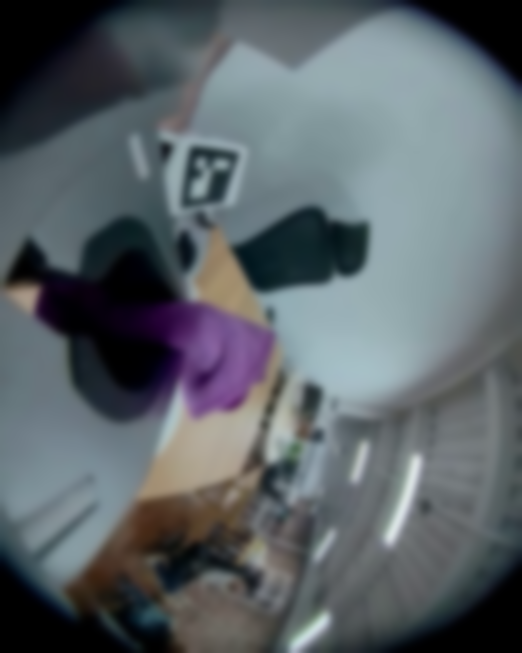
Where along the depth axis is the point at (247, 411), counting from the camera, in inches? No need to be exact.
27
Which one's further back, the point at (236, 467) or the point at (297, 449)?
point at (297, 449)
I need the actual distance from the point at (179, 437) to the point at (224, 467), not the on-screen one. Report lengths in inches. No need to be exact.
15
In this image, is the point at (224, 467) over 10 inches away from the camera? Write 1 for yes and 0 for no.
1
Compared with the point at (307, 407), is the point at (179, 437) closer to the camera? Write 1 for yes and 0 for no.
1
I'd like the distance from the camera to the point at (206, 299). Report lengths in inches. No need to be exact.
16
